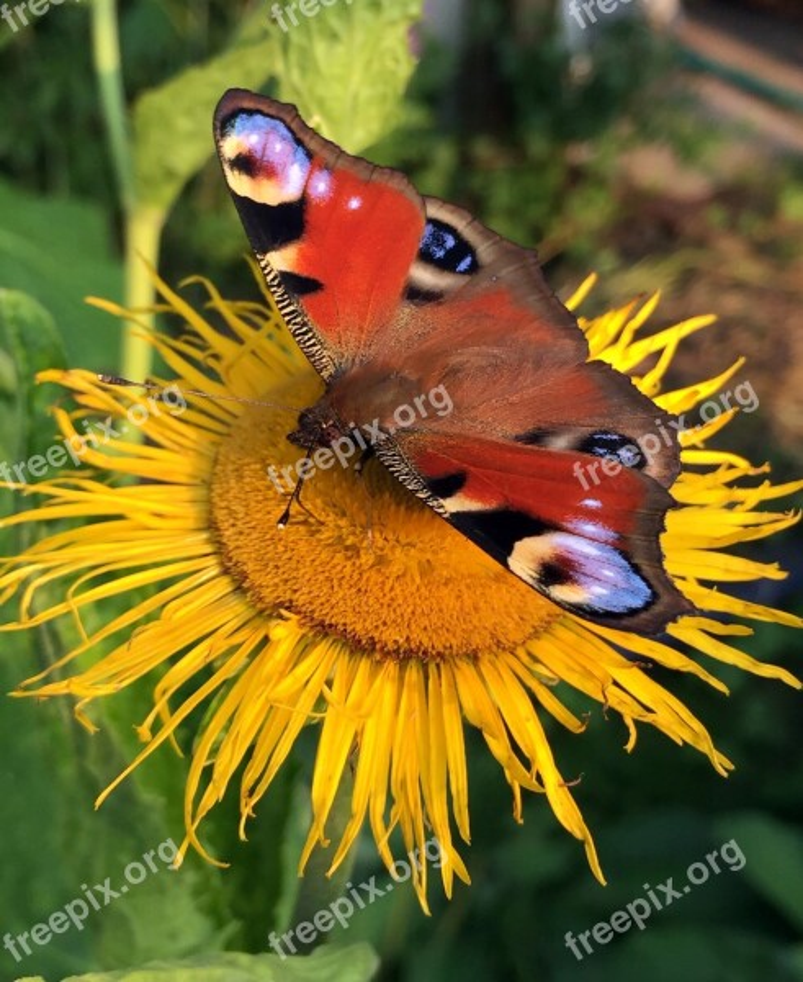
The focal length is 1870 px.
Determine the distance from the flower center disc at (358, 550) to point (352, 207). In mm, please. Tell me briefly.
38 mm or so.
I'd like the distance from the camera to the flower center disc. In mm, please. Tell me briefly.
Looks like 174 mm.
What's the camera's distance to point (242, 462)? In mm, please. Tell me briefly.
186 mm from the camera.
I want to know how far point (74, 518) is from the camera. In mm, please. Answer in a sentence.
It's about 187 mm away.
